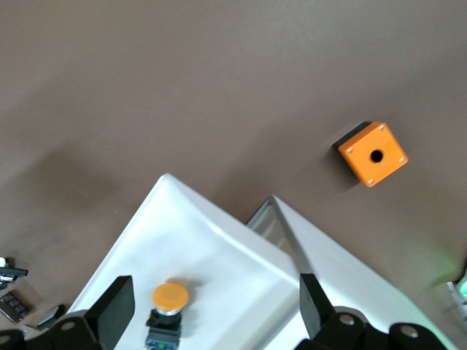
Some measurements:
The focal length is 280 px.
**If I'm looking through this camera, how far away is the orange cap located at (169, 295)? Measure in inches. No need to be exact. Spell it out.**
twelve inches

